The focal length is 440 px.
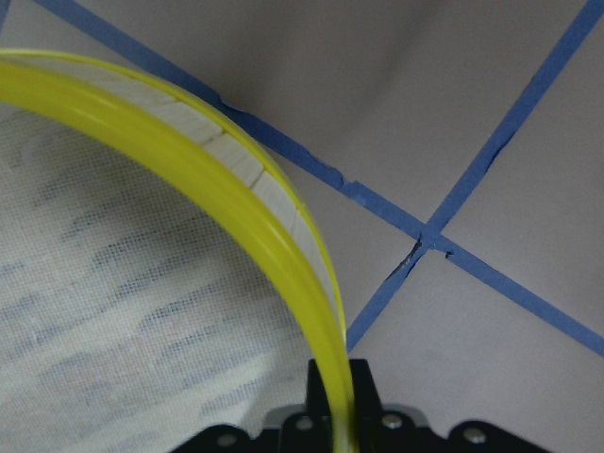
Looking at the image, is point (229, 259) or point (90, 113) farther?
point (229, 259)

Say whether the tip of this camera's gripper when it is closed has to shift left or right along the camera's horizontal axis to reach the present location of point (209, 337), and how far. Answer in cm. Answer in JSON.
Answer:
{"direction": "left", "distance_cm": 4.7}

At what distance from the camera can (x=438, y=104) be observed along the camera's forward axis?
0.215 m

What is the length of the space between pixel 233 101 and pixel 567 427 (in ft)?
0.924

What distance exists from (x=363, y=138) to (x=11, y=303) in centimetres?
16.5

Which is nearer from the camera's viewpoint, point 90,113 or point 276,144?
point 90,113

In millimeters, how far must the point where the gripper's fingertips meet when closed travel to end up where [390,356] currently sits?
108

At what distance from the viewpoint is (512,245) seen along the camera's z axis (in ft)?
0.777

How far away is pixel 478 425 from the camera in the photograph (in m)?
0.106

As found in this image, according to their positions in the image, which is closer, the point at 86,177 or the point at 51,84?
the point at 51,84

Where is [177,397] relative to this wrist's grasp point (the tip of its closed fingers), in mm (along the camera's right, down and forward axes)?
(-60, 6, 6)

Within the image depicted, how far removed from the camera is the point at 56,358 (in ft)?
0.526

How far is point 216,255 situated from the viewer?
148mm

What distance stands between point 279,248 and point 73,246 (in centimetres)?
8.2

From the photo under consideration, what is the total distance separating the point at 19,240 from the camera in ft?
0.480

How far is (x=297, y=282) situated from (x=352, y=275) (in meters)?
0.136

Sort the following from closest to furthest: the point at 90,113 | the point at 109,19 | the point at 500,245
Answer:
the point at 90,113, the point at 109,19, the point at 500,245

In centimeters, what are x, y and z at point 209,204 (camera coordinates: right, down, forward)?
(-2.4, -0.5, 10.4)

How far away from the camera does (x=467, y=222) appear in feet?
0.764

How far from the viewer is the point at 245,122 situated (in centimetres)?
21.7

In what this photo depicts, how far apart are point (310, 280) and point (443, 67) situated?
0.146 meters

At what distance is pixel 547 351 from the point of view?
0.843ft

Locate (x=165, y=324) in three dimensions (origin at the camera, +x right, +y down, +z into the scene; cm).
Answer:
(-5.1, 3.6, 15.6)

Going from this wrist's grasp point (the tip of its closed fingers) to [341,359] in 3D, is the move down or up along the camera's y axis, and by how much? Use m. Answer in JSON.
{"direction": "up", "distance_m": 0.023}

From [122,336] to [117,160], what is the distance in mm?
64

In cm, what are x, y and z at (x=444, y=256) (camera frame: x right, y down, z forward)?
(7.5, 1.8, 23.9)

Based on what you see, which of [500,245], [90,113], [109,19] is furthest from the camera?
[500,245]
